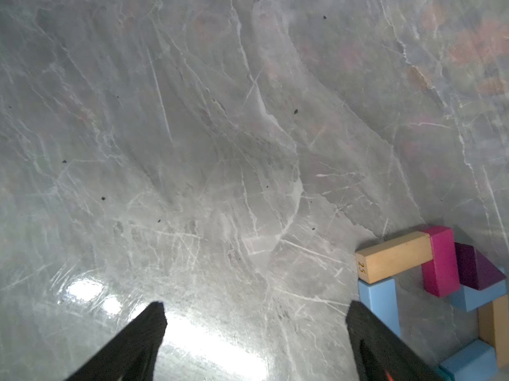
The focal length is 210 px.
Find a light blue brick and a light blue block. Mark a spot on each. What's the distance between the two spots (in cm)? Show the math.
Light blue brick: at (466, 298), depth ≈ 22.0 cm
Light blue block: at (377, 294), depth ≈ 19.4 cm
Difference in the image plane ≈ 10.8 cm
Depth difference = 22.0 − 19.4 = 2.6 cm
Distance = √(difference in the image plane² + depth difference²) = √(10.8² + 2.6²) = 11.1 cm
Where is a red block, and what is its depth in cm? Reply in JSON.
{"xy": [440, 270], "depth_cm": 21.1}
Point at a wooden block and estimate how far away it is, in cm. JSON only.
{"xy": [402, 253], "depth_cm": 20.1}
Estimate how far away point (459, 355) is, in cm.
23.3
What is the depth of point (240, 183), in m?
0.177
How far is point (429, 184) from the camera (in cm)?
22.5
